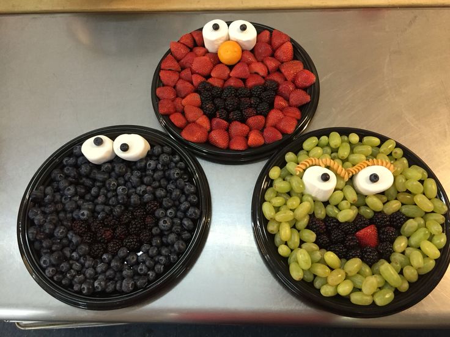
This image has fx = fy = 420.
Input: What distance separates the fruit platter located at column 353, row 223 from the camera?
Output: Roughly 61.4 cm.
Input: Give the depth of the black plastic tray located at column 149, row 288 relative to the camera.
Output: Roughly 60.8 cm.
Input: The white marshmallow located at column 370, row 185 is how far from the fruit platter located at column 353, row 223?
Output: Roughly 6.1 cm.
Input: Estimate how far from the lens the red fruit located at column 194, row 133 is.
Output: Roughly 67.9 cm.
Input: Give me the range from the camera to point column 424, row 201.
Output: Roughly 60.6 cm.
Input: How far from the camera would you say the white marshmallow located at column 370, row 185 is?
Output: Roughly 62.2 cm.
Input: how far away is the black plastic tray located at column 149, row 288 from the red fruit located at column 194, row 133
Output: Roughly 24.7 cm.
